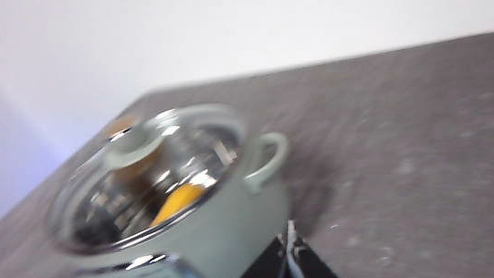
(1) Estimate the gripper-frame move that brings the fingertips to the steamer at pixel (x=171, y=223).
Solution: left by 0.103 m, down by 0.106 m, forward by 0.204 m
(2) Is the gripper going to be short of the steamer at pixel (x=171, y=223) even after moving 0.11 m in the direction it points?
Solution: yes
